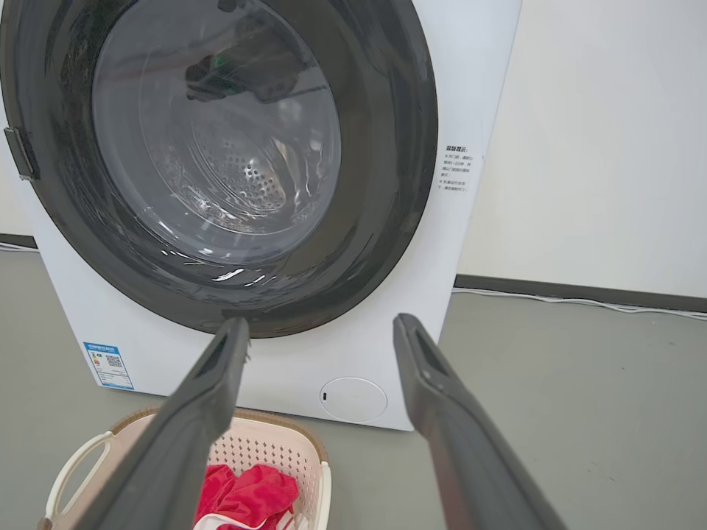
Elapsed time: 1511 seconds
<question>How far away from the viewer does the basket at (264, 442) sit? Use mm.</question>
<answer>510 mm</answer>
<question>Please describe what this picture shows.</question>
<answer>The picture shows two grey gripper fingers in front of a white front-loading washing machine with a dark round door, beside a light-coloured basket containing red fabric on a grey floor.</answer>
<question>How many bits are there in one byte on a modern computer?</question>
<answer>Eight bits</answer>
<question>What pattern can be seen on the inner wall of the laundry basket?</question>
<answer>The inner wall has a regular pattern of small dots or holes.</answer>
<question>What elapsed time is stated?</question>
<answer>1511 seconds</answer>
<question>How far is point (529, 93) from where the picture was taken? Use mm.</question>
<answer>929 mm</answer>
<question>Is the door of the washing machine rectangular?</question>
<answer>No, it is round.</answer>
